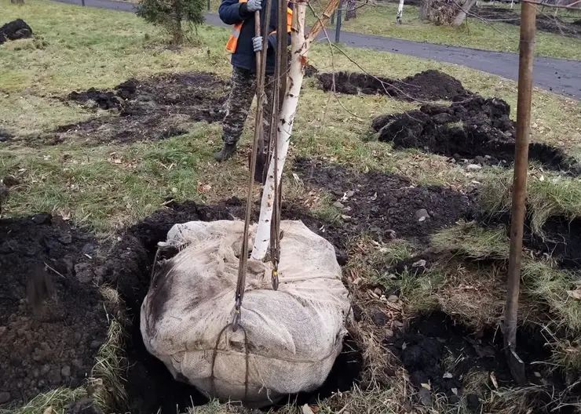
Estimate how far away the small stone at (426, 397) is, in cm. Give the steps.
Opposite edges: (423, 387), (428, 406)
Actual size ≈ 9.9 cm
Size in the image = √((428 − 423)² + (406 − 387)²) = 20 px
Focal length ≈ 470 px
Distance from the camera = focal length × actual size / size in the image = 470 × 9.9 / 20 = 232.7 cm
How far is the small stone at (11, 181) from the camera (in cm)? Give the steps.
Opposite edges: (2, 183), (18, 178)
Actual size ≈ 13.8 cm
Size in the image = √((18 − 2)² + (183 − 178)²) = 17 px
Distance from the camera = focal length × actual size / size in the image = 470 × 13.8 / 17 = 381.5 cm
